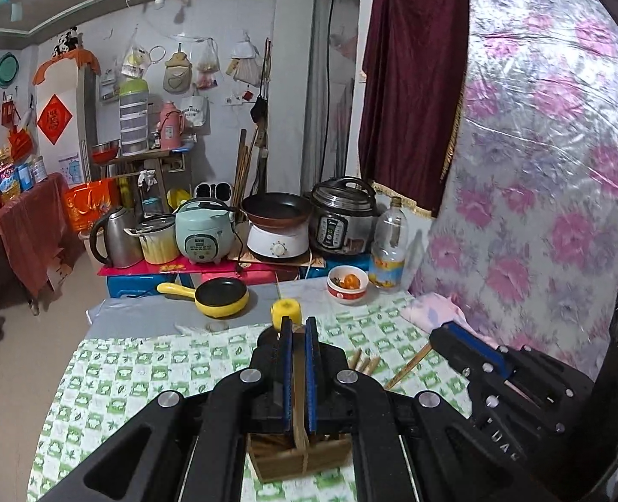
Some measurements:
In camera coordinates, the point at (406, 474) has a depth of 0.042 m.
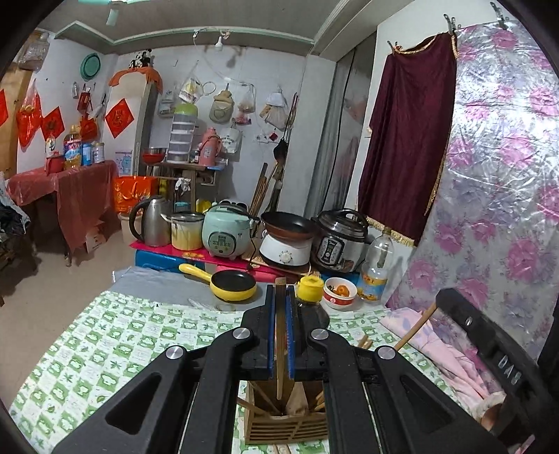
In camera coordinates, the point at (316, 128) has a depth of 2.016 m.
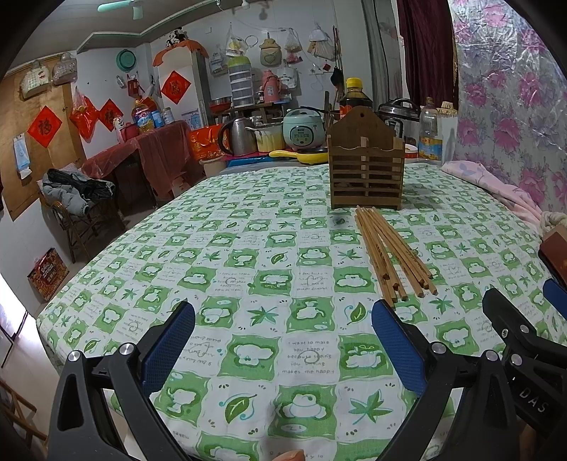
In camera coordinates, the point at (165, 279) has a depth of 0.256 m.
